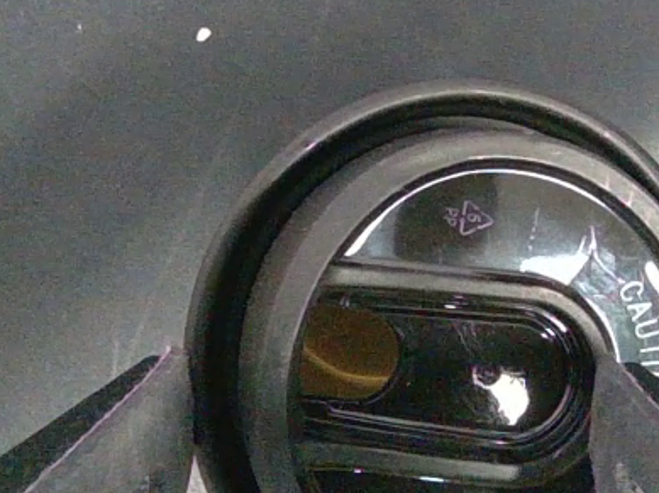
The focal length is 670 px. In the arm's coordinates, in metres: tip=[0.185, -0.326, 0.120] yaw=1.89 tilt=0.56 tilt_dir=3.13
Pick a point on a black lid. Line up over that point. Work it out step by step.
Black lid: at (473, 331)
Where the gripper would land: (393, 394)
Offset right in the picture: about 0.010 m
Offset up in the picture: about 0.009 m
Picture right, in the arm's axes = (cos(yaw), sin(yaw)) = (cos(1.89), sin(1.89)) = (-0.314, 0.949)
Picture up, in the arm's axes = (-sin(yaw), cos(yaw)) = (-0.949, -0.314)
Move = offset right * picture right + offset up * picture up = 0.010 * (-0.314, 0.949) + 0.009 * (-0.949, -0.314) = (-0.012, 0.007) m
Goal = tip + move = (0.185, -0.326) + (-0.012, 0.007) = (0.173, -0.319) m
Length of the move = sqrt((-0.012)^2 + 0.007^2) = 0.014 m
Lined up already (within 0.02 m)? 0.014 < 0.02, so yes
